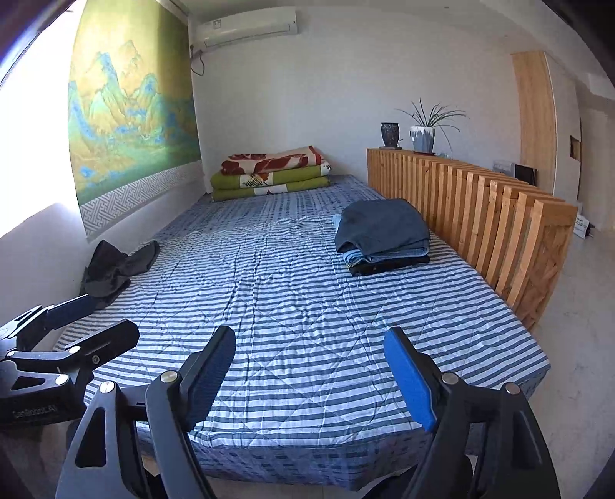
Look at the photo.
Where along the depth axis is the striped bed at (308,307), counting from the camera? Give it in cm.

52.4 cm

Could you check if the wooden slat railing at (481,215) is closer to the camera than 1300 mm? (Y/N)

Y

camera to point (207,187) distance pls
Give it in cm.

194.2 cm

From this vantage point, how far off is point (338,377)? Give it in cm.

35.7 cm

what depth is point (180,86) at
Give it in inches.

48.8 in

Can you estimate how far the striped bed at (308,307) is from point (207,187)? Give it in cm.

187.4 cm

